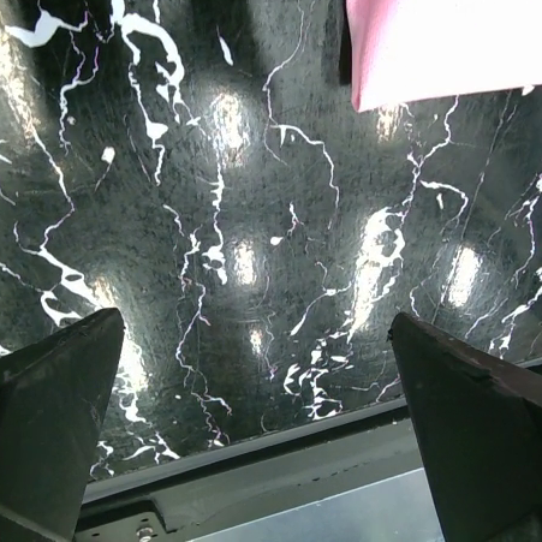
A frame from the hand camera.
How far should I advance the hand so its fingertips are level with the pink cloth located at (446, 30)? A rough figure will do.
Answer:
Roughly 8 centimetres ahead of the tips.
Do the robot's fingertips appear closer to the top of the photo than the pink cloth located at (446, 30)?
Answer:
No.
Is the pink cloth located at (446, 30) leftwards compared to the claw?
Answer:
no
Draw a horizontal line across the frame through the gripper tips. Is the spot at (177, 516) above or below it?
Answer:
The spot at (177, 516) appears below the gripper tips in the frame.
